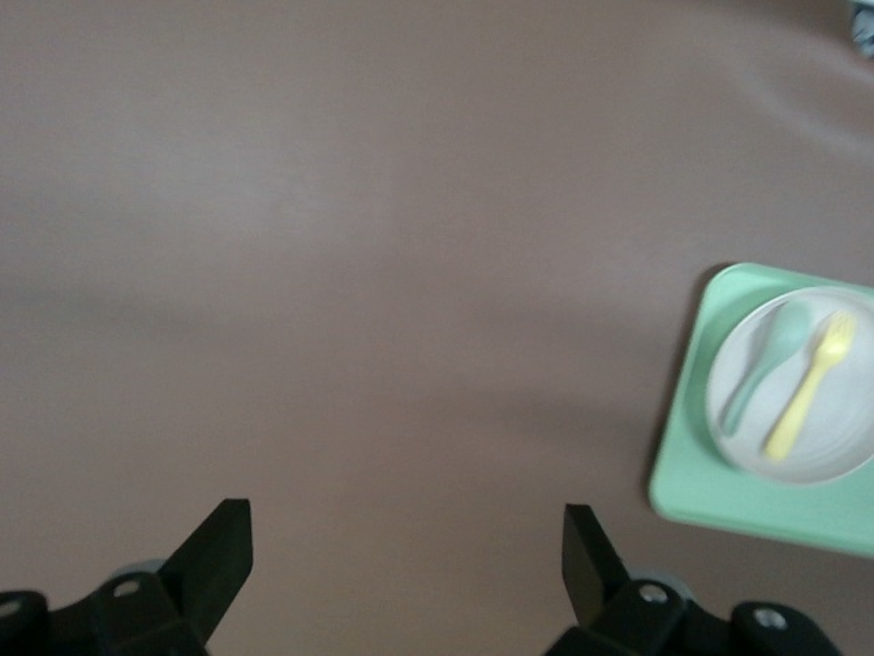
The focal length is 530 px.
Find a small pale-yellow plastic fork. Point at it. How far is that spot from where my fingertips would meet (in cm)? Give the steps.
Where the fingertips would meet: pixel (408, 534), depth ≈ 16.4 cm
Small pale-yellow plastic fork: pixel (836, 342), depth ≈ 51.3 cm
Forward = object depth − fingertip depth = 51.3 − 16.4 = 34.9 cm
Right of the fingertips ≈ 39.7 cm
Down from the fingertips ≈ -5.4 cm
Distance = √(forward² + right² + down²) = √(34.9² + 39.7² + (-5.4)²) = 53.1 cm
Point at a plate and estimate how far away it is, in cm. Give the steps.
Pixel: (836, 438)
Edge pixels: (790, 293), (790, 483)
Size in pixels = 483 − 293 = 190 px
Physical size ≈ 19.2 cm
Distance from the camera = focal length × physical size / size in pixels = 530 × 19.2 / 190 = 53.6 cm
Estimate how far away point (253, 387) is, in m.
0.523
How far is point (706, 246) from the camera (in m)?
0.513
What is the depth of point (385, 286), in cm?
51.1
